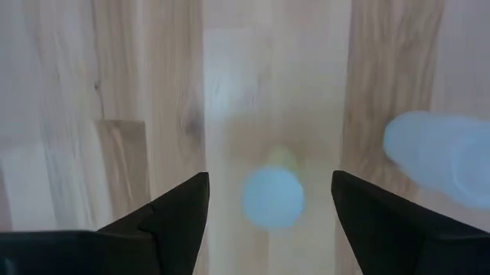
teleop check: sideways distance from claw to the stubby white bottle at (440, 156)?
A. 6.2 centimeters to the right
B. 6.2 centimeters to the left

A

